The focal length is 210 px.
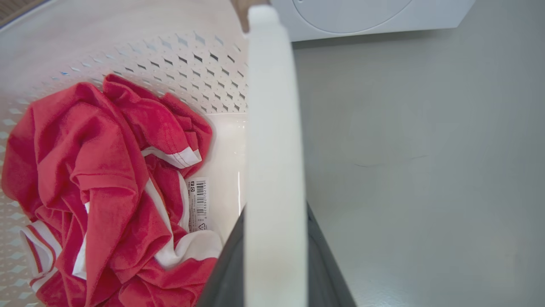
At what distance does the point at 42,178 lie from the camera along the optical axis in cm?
15.3

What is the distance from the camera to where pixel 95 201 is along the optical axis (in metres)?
0.144

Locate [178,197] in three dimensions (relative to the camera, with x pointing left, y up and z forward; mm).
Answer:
(85, -39, 186)

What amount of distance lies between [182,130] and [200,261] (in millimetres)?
111

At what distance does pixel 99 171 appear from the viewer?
14.5cm

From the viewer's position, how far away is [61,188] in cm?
15.8

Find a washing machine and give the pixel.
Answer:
(362,16)

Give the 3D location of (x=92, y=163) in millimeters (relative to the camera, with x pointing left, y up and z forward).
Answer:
(130, -6, 146)

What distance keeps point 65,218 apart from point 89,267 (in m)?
0.054

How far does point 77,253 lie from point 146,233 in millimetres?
69

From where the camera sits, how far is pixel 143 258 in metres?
0.149

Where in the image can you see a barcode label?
[198, 198]

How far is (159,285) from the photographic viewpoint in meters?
0.147

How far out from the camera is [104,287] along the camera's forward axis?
14.9cm

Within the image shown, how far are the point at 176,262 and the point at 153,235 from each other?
0.027 meters

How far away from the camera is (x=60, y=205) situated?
16.0cm
